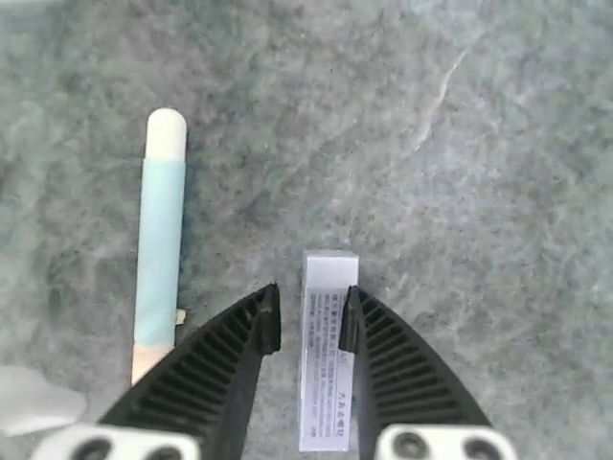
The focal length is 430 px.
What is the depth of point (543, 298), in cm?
13.5
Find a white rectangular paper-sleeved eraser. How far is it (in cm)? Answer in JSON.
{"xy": [329, 270], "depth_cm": 12.9}
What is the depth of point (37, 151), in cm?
13.2
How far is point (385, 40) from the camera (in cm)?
12.6
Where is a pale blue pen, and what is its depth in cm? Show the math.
Pixel: (163, 186)
Edges: (138, 245), (179, 247)
Span in pixels = √((179 - 138)² + (247 - 245)²) = 41 px
True span ≈ 1.2 cm
Distance = focal length × true span / span in pixels = 430 × 1.2 / 41 = 12.6 cm
